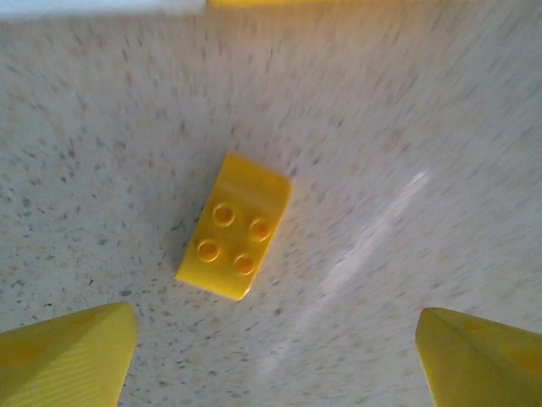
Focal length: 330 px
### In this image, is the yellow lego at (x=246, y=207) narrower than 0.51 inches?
no

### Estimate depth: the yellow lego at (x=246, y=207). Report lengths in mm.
That's 136 millimeters.

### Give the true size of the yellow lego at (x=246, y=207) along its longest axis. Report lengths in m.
It comes to about 0.059 meters.

